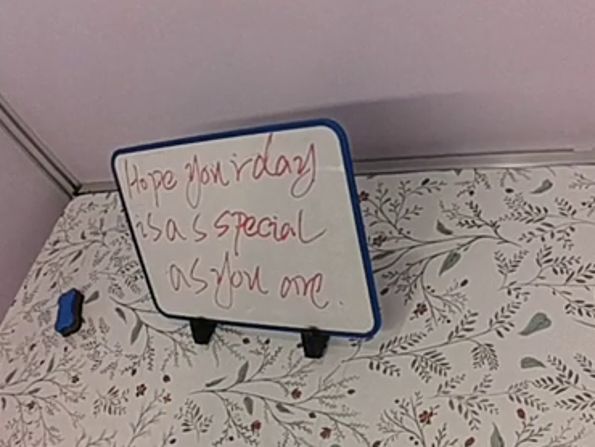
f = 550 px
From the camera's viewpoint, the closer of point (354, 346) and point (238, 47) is point (354, 346).
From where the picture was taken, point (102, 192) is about 0.961 m away.
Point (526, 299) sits 0.484 m from the camera.
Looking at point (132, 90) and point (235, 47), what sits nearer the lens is point (235, 47).
